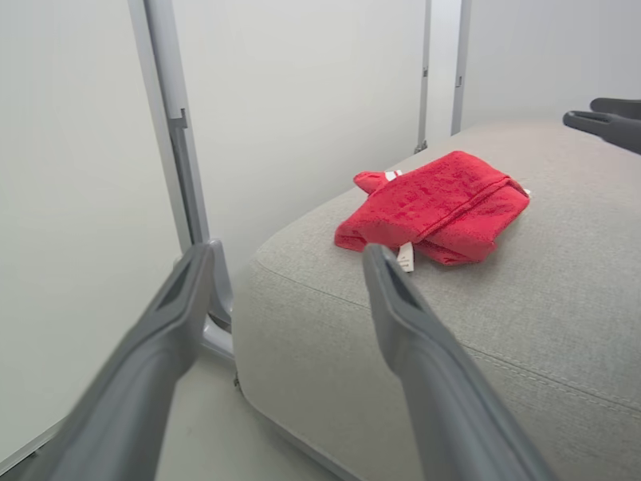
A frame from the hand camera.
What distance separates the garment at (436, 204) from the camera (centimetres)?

The garment at (436, 204) sits about 38.7 centimetres away.

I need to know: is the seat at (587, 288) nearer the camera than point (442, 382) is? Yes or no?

no

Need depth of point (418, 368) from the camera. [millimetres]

76 millimetres, roughly.

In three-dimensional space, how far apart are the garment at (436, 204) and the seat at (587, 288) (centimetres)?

Just about 15.6 centimetres.

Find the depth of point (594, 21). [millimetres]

The camera is 968 millimetres from point (594, 21).

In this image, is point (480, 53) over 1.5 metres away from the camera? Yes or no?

no

